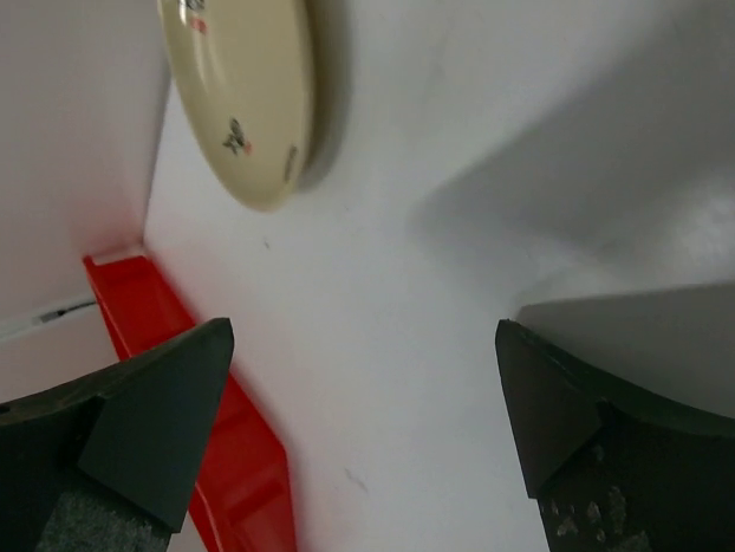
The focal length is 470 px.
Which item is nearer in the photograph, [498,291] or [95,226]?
[498,291]

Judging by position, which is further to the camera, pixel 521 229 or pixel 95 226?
pixel 95 226

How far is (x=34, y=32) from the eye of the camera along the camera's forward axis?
0.264m

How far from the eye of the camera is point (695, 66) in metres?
0.087

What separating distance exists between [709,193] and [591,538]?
0.072m

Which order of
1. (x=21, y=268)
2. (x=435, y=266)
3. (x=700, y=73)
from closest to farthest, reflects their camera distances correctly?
(x=700, y=73) < (x=435, y=266) < (x=21, y=268)

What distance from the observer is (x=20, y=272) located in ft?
2.015

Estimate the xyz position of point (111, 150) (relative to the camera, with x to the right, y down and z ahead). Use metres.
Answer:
(-0.229, -0.112, 0.418)

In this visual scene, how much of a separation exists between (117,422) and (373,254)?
0.128 meters

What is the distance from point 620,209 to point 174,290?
1.890 feet

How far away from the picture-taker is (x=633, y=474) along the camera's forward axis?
0.223ft

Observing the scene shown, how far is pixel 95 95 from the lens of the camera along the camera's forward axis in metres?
0.336

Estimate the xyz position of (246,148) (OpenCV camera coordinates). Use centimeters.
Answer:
(-6.7, -7.1, 25.7)

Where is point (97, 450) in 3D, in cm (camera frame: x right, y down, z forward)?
(-4.7, 3.0, 8.1)

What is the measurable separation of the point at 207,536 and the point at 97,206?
434mm

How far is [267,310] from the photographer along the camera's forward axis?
335 mm

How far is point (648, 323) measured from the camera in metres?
0.112

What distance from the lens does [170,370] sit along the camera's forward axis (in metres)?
0.108

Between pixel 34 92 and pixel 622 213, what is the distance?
36.2 cm

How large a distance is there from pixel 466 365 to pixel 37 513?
136 millimetres

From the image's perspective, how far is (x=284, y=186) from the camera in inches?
8.52

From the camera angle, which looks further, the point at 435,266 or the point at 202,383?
the point at 435,266

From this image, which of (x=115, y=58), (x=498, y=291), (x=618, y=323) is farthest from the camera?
(x=115, y=58)
